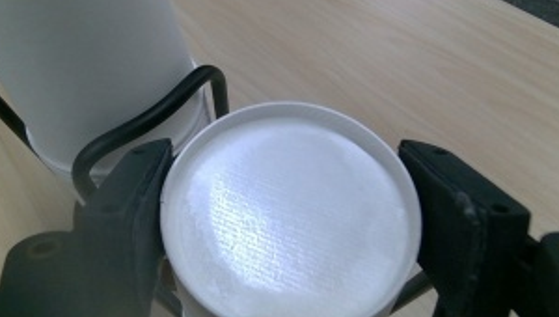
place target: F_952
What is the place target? F_952
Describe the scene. A black gripper is around a pale item seen end-on, above a light wood-grain surface. Another pale item stands at the upper left, next to a bent black wire or rod.
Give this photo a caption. A wrist camera's view of a white object between black gripper jaws.
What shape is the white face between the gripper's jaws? It is round, with a thin raised rim.
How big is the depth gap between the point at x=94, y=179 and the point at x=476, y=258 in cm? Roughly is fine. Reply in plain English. The additional distance from the camera to the point at x=94, y=179, beyond the point at x=476, y=258, is 6 centimeters.
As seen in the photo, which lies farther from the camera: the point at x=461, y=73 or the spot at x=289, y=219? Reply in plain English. Of the pair the point at x=461, y=73 and the spot at x=289, y=219, the one farther out is the point at x=461, y=73.
